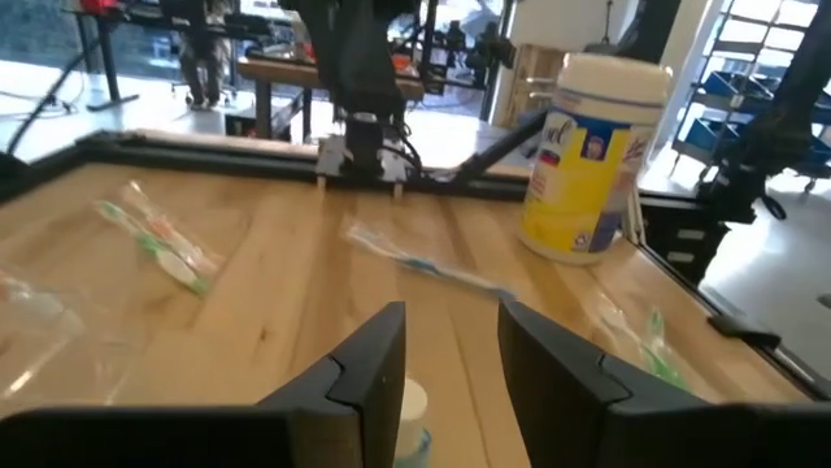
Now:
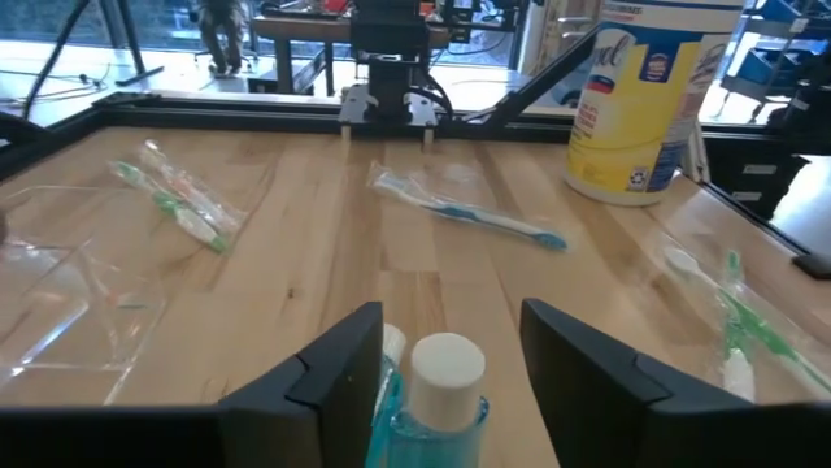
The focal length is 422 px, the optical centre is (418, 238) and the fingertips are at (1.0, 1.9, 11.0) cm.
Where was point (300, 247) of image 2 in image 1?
[274, 292]
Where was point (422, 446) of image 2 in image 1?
out of view
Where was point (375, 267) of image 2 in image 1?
[343, 313]
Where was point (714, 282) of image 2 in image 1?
[638, 338]
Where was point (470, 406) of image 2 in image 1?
[416, 435]
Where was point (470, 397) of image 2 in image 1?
[416, 428]
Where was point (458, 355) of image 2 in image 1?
[409, 395]
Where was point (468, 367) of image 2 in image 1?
[415, 404]
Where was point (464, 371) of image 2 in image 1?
[412, 407]
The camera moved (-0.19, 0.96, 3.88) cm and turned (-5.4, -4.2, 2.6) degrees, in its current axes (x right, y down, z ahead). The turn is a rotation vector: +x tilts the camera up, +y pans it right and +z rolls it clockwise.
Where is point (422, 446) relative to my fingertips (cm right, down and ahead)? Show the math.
In image 1: out of view, so can't triangulate
Estimated depth ≈ 12.8 cm
Right of the camera = (x − centre x) × depth / focal length = (422 − 418) × 12.8 / 422 = 0.1 cm
Down from the camera = (y − centre y) × depth / focal length = (446 − 238) × 12.8 / 422 = 6.3 cm
Offset = (right, down, depth) − fingertips = (0.1, 6.3, 12.8) − (1.0, 1.9, 11.0) = (-0.9, 4.4, 1.8) cm
Would the fingertips close on that exact spot? no
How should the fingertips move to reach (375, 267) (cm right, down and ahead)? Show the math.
In image 1: (343, 313)
Lens distortion: small
With the camera's turn undone = (343, 313) rotated by (5.4, 4.2, -2.6) degrees = (378, 275)
Shift in y = 275 − 267 = 8 px, too small to triangulate
Estimated depth ≈ 31.2 cm
Right of the camera = (x − centre x) × depth / focal length = (375 − 418) × 31.2 / 422 = -3.2 cm
Down from the camera = (y − centre y) × depth / focal length = (267 − 238) × 31.2 / 422 = 2.1 cm
Offset = (right, down, depth) − fingertips = (-3.2, 2.1, 31.2) − (1.0, 1.9, 11.0) = (-4.2, 0.2, 20.2) cm
Would the fingertips close on that exact spot? no
